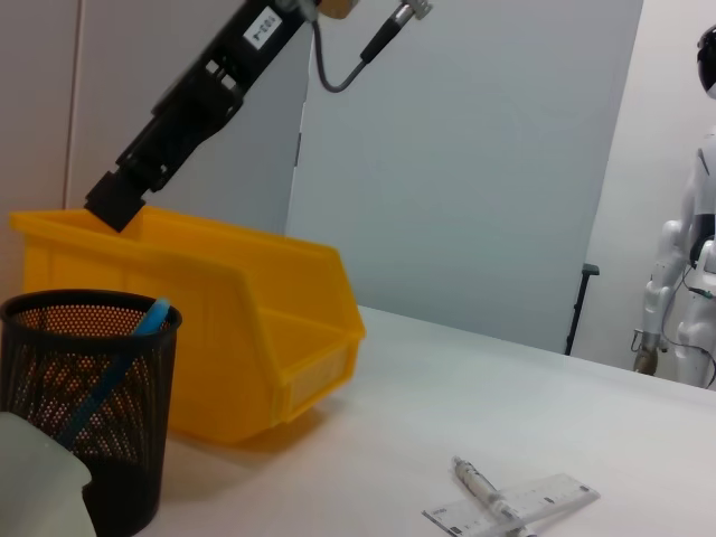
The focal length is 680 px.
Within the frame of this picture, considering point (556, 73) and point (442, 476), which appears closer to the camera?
point (442, 476)

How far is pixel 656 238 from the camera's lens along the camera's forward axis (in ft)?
7.978

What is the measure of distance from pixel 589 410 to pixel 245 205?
434 millimetres

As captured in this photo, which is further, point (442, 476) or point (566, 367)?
point (566, 367)

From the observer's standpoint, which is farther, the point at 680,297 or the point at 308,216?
the point at 680,297

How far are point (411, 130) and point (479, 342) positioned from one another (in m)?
0.291

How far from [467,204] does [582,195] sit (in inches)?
5.67

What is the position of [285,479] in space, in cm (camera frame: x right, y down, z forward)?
(-3.9, 12.6, 41.2)

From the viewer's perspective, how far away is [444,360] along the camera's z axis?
693 millimetres

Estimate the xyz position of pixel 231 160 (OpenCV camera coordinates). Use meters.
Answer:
(-0.131, -0.122, 0.748)

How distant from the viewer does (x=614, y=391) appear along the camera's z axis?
68.2cm

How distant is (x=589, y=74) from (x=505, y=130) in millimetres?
118

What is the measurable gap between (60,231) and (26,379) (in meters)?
0.167

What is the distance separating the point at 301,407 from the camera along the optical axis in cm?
44.1

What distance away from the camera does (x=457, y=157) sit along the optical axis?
2.881 feet

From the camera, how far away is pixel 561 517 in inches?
16.53

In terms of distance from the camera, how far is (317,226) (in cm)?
91.5

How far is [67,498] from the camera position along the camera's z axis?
26.7 centimetres

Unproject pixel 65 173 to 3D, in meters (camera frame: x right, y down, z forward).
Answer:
(-0.220, -0.075, 0.531)

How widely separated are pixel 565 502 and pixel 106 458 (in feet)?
0.903

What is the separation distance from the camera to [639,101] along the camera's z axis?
7.898 ft

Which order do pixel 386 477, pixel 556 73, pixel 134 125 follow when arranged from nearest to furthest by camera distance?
pixel 386 477 < pixel 134 125 < pixel 556 73

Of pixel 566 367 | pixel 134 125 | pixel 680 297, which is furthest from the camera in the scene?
pixel 680 297
